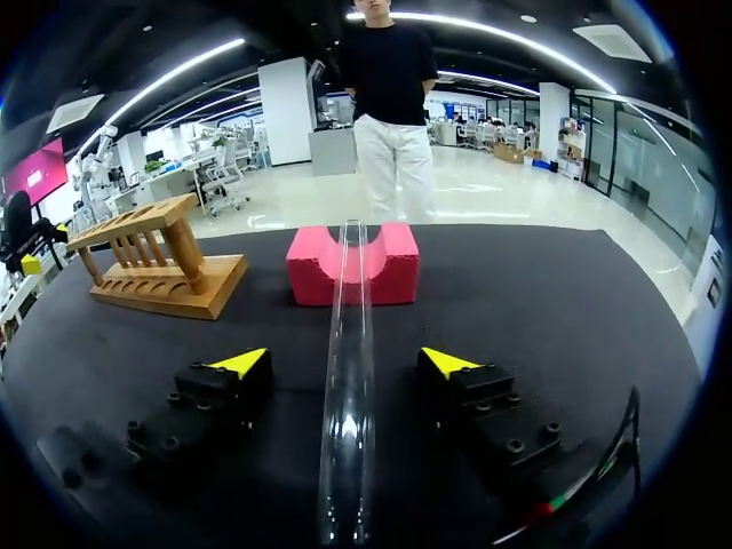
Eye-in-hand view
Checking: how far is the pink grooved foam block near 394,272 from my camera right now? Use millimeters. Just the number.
144
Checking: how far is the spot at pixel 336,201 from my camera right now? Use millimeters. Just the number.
2594
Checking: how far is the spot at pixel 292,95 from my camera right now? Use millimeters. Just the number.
3839
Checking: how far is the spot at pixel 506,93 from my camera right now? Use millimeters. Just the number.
4285
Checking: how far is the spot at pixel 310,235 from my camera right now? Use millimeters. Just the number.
162
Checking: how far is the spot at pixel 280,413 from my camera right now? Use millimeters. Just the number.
99
